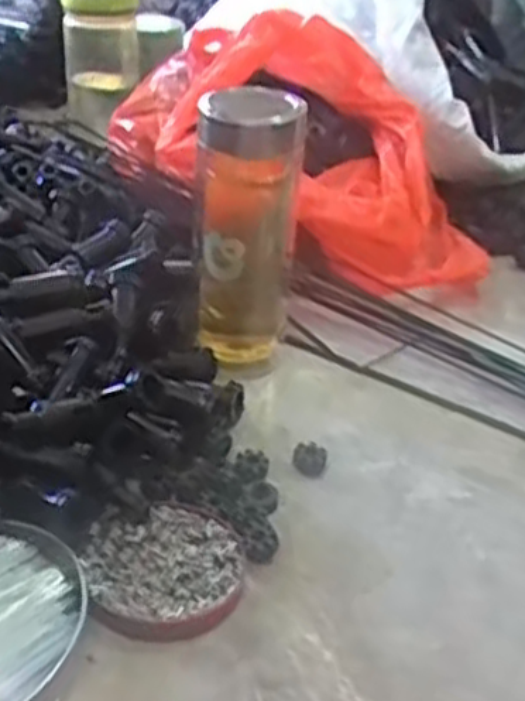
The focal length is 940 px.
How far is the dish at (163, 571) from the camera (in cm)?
46.8
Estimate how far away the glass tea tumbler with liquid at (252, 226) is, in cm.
60.0
